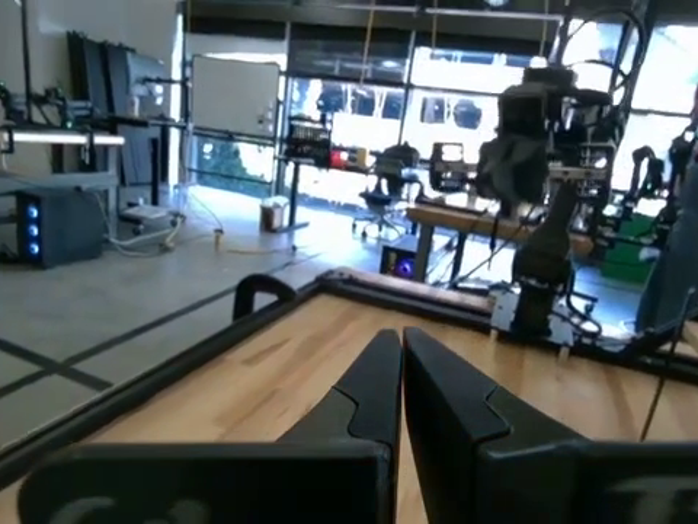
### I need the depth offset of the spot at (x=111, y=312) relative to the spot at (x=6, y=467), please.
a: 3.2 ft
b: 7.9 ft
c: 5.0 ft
b

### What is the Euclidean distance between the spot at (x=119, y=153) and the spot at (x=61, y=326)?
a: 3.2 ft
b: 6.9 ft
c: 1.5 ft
b

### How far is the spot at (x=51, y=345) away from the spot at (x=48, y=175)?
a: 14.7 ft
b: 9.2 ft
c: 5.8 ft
c

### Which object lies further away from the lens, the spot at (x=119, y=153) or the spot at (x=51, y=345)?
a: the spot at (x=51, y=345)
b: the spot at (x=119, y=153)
b

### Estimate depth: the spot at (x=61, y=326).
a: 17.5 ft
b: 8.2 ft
b

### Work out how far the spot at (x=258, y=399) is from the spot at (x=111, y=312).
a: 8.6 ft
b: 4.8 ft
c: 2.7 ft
a

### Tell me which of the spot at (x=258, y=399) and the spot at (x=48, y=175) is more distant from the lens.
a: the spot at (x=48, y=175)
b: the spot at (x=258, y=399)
a

